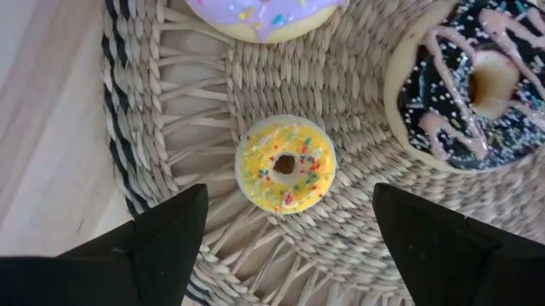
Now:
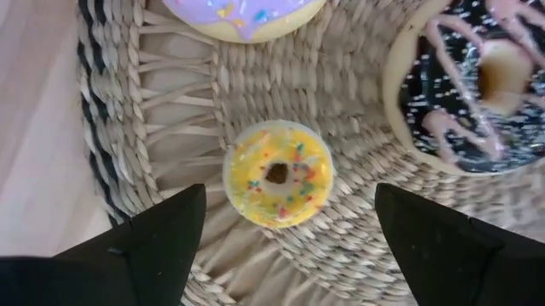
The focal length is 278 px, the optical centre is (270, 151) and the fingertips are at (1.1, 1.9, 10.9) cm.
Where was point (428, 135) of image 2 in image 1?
[423, 134]
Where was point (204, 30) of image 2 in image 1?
[224, 30]
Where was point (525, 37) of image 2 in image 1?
[513, 50]
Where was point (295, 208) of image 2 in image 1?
[301, 196]
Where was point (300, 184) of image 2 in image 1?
[306, 175]
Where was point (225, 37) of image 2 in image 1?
[243, 37]
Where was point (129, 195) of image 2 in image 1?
[145, 180]
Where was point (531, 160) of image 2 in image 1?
[513, 160]
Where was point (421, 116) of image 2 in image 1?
[417, 116]
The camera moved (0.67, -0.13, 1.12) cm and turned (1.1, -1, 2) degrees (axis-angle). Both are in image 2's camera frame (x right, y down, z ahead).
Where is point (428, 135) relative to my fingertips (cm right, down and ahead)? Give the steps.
Same point in image 1: (423, 134)
Lens distortion: small
With the camera's turn undone = (423, 134) rotated by (-1.1, 1, -2) degrees = (429, 134)
Disparity in x = 429 - 428 = 1 px, too small to triangulate
Depth ≈ 11.0 cm
Right of the camera = (x - centre x) × depth / focal length = (428 - 270) × 11.0 / 278 = 6.3 cm
Down from the camera = (y - centre y) × depth / focal length = (135 - 151) × 11.0 / 278 = -0.6 cm
From the fingertips = (right, down, depth) - fingertips = (6.3, -0.6, 11.0) - (1.1, 1.9, 10.9) = (5.2, -2.5, 0.1) cm
If I closed now, would that point be between the fingertips? no
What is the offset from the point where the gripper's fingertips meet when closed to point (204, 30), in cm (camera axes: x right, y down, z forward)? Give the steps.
Same point in image 1: (224, 30)
Lens distortion: small
With the camera's turn undone = (224, 30) rotated by (-1.1, 1, -2) degrees = (225, 38)
Disparity in x = 225 - 204 = 21 px
Pixels from centre = 225 - 270 = -45 px
Depth = (focal length × move right - pixels from centre × move ahead) / disparity = (278 × 0.67 - (-45) × 1.12) / 21 = (186.26 - (-50.4)) / 21 = 236.66 / 21 = 11.3 cm
Right of the camera = (x - centre x) × depth / focal length = (204 - 270) × 11.3 / 278 = -2.7 cm
Down from the camera = (y - centre y) × depth / focal length = (30 - 151) × 11.3 / 278 = -4.9 cm
From the fingertips = (right, down, depth) - fingertips = (-2.7, -4.9, 11.3) - (1.1, 1.9, 10.9) = (-3.8, -6.8, 0.4) cm
If I closed now, would that point be between the fingertips? no
